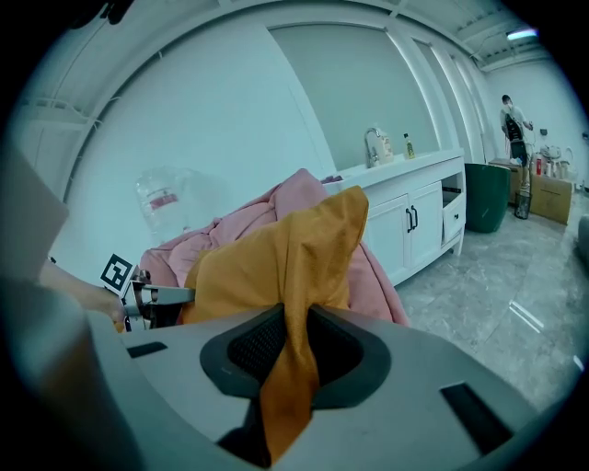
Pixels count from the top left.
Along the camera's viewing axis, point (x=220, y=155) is 32.1 inches out.
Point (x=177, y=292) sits 7.9 inches from the camera.
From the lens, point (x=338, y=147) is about 38.3 inches away.
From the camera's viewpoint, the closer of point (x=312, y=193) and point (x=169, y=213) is point (x=312, y=193).
